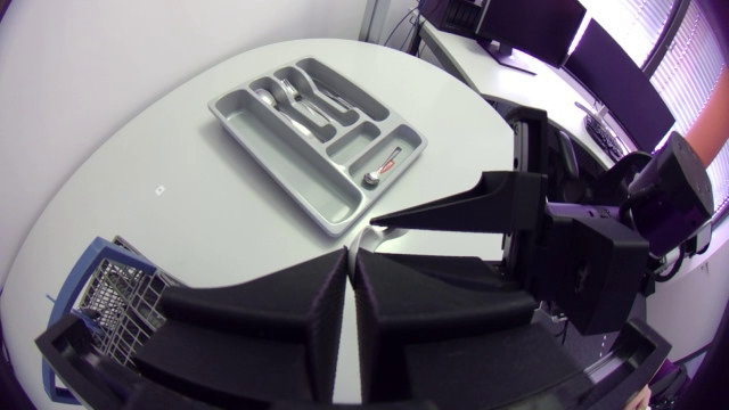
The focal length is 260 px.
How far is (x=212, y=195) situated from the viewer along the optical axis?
0.39 meters

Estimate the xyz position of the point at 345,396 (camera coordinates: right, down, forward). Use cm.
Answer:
(-1.1, 28.8, 26.6)

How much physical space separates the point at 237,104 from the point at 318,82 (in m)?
0.21

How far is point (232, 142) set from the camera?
458 mm

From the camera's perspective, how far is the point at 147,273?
19.6cm

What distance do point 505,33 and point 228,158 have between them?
1.16m

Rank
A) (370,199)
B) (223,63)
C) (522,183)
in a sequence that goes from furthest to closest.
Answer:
(223,63)
(370,199)
(522,183)

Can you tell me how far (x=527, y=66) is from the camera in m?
1.06

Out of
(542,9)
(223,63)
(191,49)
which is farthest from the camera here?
(542,9)

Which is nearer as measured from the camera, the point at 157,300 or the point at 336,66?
the point at 157,300

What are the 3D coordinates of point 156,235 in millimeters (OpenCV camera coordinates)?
(-328, 82, 332)

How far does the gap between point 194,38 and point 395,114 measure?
543 millimetres

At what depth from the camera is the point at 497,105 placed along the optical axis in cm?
87.5

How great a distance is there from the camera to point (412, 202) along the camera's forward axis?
0.46 metres

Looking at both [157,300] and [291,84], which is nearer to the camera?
[157,300]

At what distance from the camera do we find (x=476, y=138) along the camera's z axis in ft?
1.97

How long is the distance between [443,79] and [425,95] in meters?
0.15

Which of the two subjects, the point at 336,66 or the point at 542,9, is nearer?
the point at 336,66

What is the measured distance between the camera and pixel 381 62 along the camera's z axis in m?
0.71

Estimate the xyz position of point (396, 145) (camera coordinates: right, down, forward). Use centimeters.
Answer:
(8.9, -8.4, 52.3)

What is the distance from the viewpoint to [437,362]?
0.04 m

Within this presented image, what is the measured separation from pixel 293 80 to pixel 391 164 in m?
0.30

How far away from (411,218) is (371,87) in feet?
1.86
